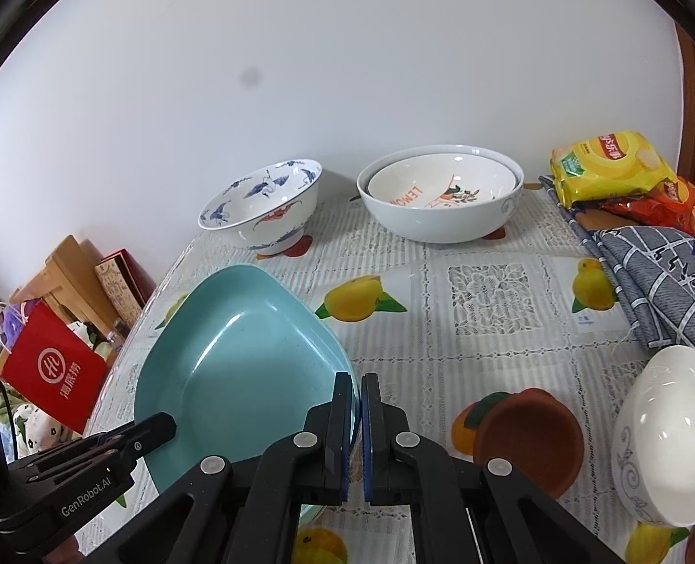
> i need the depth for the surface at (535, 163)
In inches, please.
Roughly 14.4 inches from the viewpoint.
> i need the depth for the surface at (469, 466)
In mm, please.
I'd estimate 62 millimetres.
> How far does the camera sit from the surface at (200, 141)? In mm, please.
That's 429 millimetres.
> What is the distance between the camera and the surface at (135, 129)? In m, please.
It's 0.411 metres away.
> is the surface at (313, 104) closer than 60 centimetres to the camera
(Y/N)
Y
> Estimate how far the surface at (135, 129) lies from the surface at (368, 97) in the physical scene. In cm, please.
That's roughly 44.6 centimetres.
